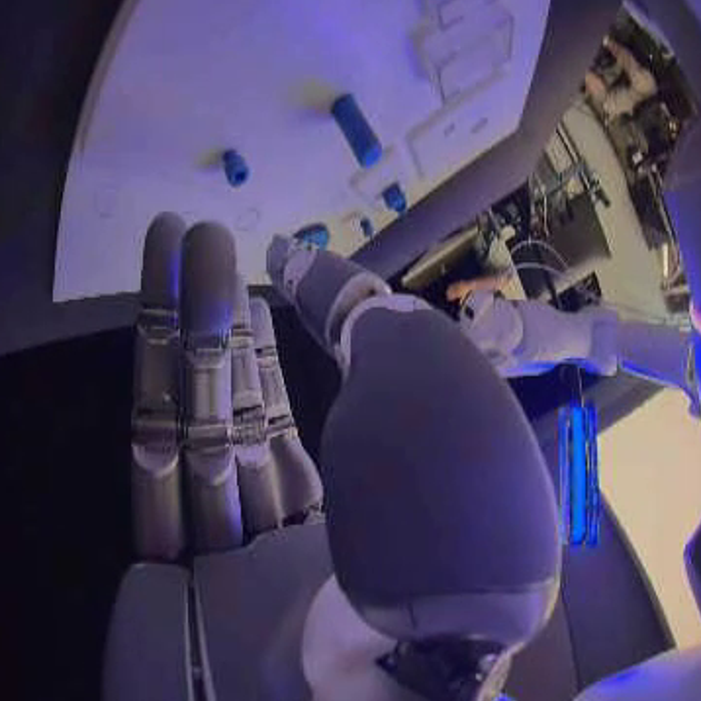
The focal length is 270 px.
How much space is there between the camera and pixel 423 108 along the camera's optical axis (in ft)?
0.62

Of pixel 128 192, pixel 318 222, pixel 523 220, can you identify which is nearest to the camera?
pixel 128 192

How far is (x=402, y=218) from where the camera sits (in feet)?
1.36

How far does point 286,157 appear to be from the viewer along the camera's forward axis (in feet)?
0.54

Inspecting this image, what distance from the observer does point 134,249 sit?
13.8 centimetres

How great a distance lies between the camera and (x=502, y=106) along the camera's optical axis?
22.7cm

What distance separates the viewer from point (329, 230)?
309mm

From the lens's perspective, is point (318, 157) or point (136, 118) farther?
point (318, 157)

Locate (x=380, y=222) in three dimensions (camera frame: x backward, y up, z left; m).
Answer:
(-0.369, 0.150, -0.046)

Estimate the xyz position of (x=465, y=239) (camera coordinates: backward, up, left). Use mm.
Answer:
(-1711, 625, -811)

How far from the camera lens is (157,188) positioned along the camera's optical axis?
0.12 m

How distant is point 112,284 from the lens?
0.14m

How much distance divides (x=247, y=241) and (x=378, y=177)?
0.14m

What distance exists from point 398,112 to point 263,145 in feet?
0.37

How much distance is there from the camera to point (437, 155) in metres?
0.27

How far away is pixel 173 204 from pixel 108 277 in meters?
0.07

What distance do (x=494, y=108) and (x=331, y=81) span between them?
0.21 meters

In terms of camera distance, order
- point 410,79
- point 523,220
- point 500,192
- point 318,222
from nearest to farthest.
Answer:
point 410,79
point 318,222
point 500,192
point 523,220

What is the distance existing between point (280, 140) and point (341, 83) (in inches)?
1.92

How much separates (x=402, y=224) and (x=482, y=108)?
0.756ft

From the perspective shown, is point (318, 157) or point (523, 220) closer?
point (318, 157)

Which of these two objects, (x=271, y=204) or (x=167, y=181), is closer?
(x=167, y=181)

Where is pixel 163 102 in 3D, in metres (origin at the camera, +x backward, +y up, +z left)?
(-0.080, 0.092, 0.082)
